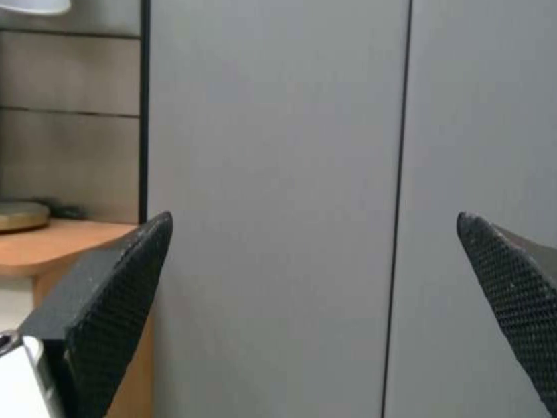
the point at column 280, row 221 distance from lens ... 72 cm
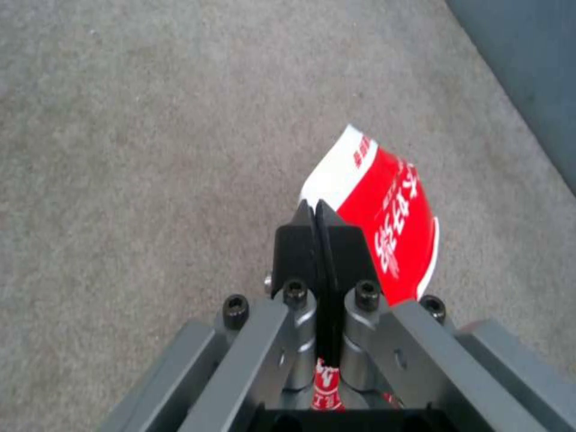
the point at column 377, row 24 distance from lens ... 38 cm
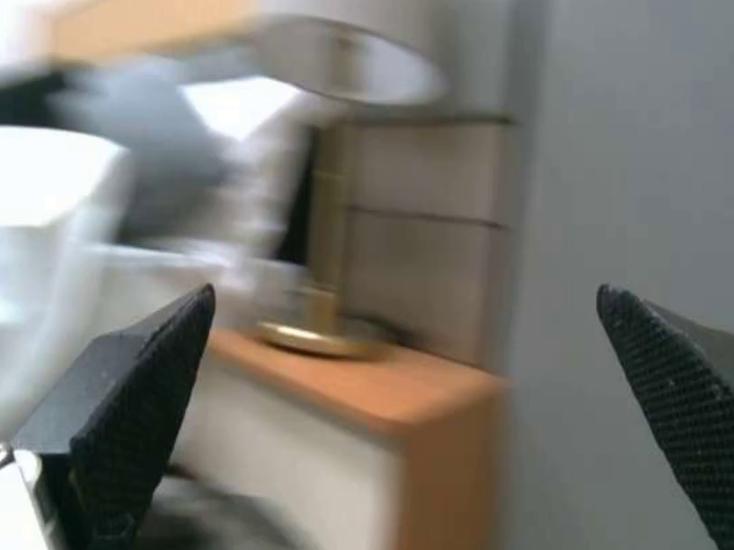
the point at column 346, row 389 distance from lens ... 49 cm
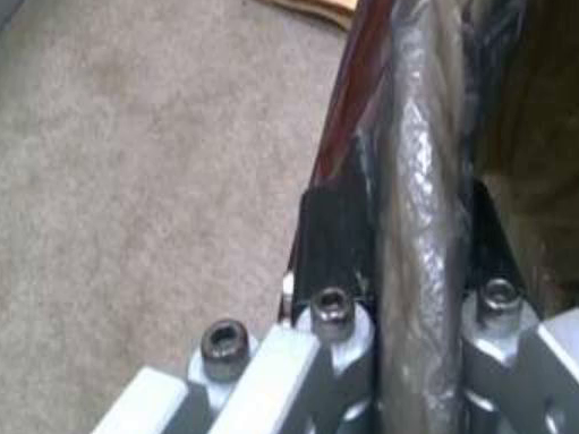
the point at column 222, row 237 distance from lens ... 61 cm
